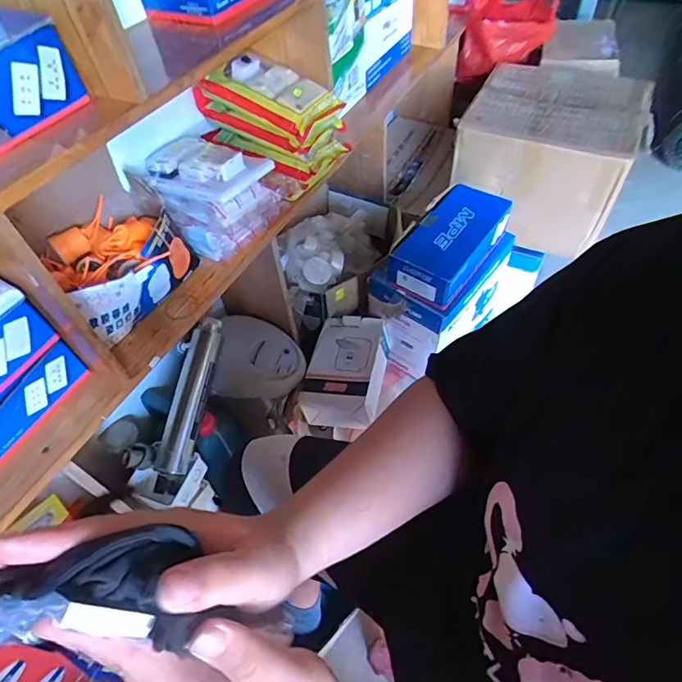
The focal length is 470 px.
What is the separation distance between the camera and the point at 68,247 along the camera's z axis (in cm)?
69.5

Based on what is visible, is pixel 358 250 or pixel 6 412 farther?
pixel 358 250

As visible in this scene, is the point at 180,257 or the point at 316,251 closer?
the point at 180,257

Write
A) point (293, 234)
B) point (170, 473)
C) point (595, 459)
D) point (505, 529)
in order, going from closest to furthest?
point (505, 529) → point (595, 459) → point (170, 473) → point (293, 234)

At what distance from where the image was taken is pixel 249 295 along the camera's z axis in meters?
1.01

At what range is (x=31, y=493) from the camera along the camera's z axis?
58.0 cm

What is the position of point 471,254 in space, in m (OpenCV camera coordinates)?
(0.287, -0.190, 1.024)

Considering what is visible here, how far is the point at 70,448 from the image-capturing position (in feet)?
2.04

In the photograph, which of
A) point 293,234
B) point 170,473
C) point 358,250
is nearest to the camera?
point 170,473

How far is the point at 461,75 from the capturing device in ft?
4.82

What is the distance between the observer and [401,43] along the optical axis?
1210 mm

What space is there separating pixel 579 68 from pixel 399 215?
680 millimetres

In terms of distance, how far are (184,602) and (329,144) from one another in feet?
2.80

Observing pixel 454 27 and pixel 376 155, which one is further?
pixel 454 27

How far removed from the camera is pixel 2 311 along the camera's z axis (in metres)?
0.51

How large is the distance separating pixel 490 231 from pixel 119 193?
0.74m

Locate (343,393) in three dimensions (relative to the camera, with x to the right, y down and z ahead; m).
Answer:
(0.004, 0.108, 0.965)

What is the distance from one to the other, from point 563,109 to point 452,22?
554 mm

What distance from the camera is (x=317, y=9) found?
74.2 cm

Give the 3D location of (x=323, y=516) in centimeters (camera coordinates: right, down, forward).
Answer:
(-1.3, 12.6, 33.5)

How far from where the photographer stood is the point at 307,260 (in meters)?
1.06

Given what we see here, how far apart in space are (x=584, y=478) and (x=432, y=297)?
1.873 feet

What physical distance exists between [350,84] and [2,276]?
84.2 cm
